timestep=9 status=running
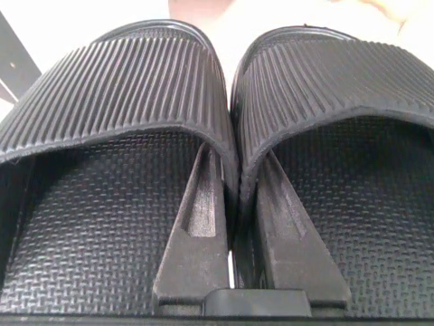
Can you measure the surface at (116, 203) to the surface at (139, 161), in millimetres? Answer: 20
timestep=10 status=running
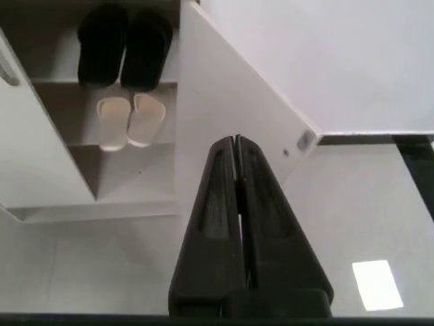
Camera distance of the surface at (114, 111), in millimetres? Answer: 830
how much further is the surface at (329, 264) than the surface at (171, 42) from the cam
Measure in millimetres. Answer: 401
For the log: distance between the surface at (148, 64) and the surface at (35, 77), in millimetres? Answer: 233
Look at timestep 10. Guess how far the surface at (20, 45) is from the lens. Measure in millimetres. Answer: 619
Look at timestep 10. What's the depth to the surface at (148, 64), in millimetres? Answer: 613
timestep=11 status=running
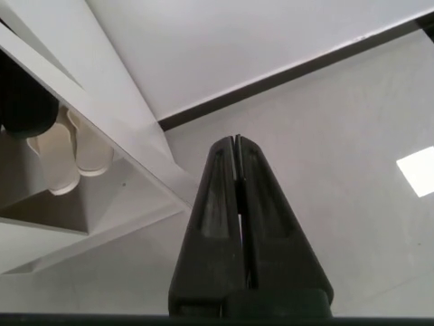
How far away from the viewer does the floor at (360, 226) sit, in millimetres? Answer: 904
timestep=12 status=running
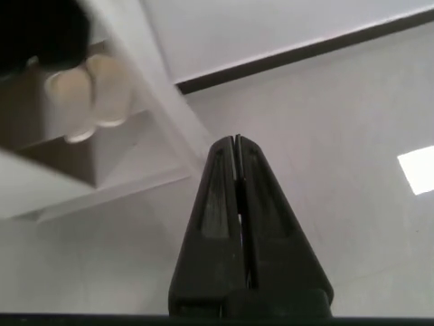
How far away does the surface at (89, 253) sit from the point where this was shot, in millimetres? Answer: 933
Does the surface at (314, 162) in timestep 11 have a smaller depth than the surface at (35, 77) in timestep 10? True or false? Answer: false
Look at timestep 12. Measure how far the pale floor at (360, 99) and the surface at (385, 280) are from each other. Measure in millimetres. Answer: 569
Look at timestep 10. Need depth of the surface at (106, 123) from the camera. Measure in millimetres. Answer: 817
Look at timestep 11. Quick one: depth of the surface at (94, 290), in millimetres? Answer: 931
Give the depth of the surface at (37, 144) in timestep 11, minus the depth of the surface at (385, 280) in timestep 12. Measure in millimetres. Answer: -246
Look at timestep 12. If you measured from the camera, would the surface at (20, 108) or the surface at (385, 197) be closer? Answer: surface at (20, 108)
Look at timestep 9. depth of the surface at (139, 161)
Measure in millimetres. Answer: 126
